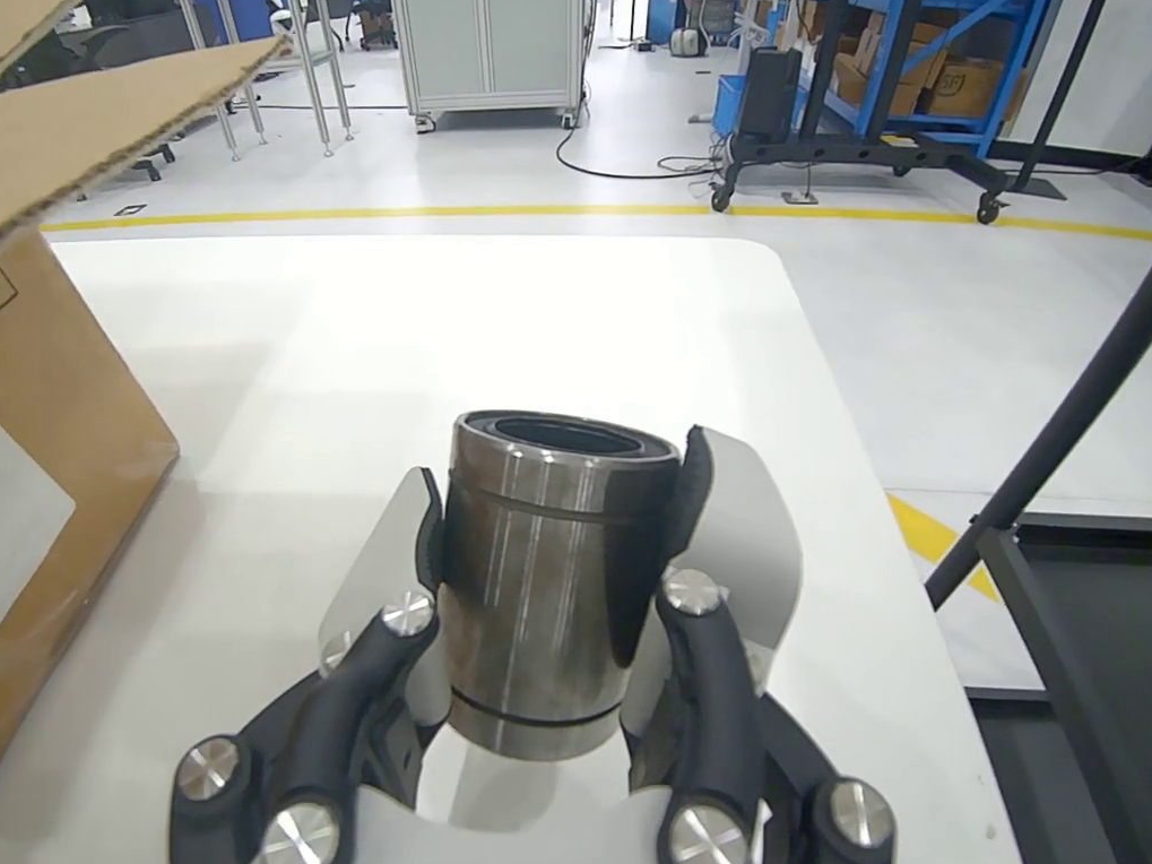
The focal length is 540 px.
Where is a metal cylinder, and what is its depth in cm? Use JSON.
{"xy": [554, 506], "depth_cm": 9.4}
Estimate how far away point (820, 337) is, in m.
1.445
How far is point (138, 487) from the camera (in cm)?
24.3
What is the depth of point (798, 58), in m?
1.826
